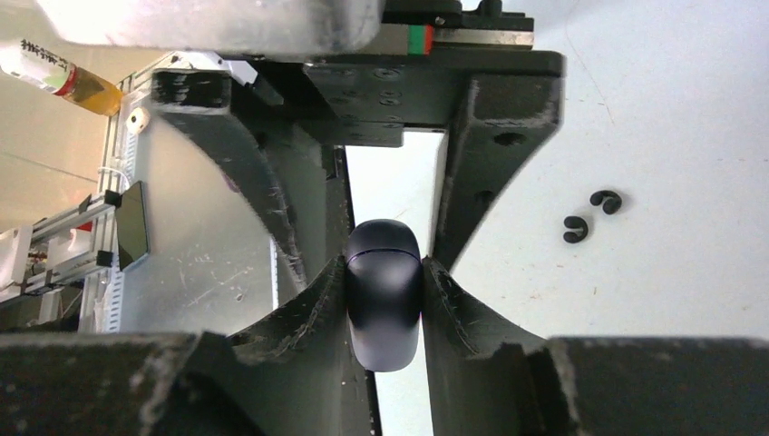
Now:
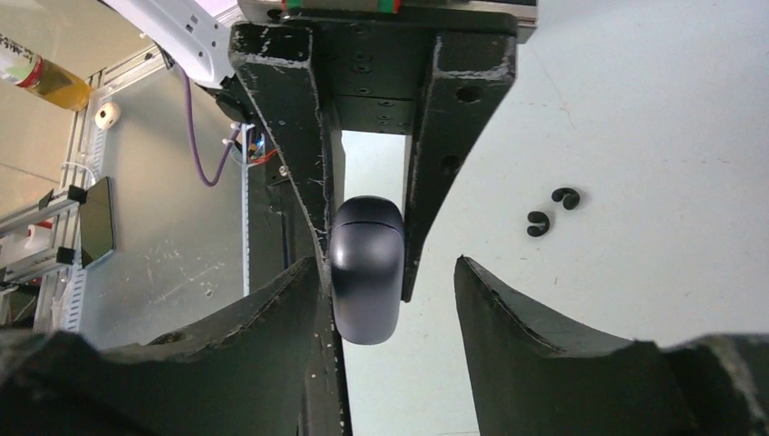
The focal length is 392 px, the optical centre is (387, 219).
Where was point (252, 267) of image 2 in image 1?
[280, 272]
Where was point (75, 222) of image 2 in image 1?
[112, 225]
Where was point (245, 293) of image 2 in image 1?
[275, 298]
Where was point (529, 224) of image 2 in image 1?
[565, 230]
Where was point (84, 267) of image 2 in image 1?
[122, 270]
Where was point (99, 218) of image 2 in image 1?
[134, 222]
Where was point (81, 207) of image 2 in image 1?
[117, 211]
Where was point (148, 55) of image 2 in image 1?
[174, 58]
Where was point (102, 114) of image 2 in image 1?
[133, 119]
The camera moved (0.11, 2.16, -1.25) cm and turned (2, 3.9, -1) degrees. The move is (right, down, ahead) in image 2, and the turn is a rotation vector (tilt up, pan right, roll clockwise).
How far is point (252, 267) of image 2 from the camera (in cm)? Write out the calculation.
In image 1: (280, 272)
Lens distortion: small
Without the rotation = (280, 272) rotated by (-2, -3.9, 1) degrees = (249, 285)
Shift in y = 285 − 267 = 18 px
Pixels from centre = 285 − 219 = 66 px
Depth = (focal length × move down − pixels from centre × move ahead) ÷ shift = (392 × 2.16 − 66 × (-1.25)) ÷ 18 = (846.72 − (-82.5)) ÷ 18 = 929.22 ÷ 18 = 51.6 cm
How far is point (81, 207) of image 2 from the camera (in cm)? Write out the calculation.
In image 1: (117, 211)
Lens distortion: small
Without the rotation = (117, 211) rotated by (-2, -3.9, 1) degrees = (76, 219)
Shift in y = 219 − 207 = 12 px
Pixels from centre = 219 − 219 = 0 px
Depth = (focal length × move down − pixels from centre × move ahead) ÷ shift = (392 × 2.16 − 0 × (-1.25)) ÷ 12 = (846.72 − 0) ÷ 12 = 846.72 ÷ 12 = 70.6 cm
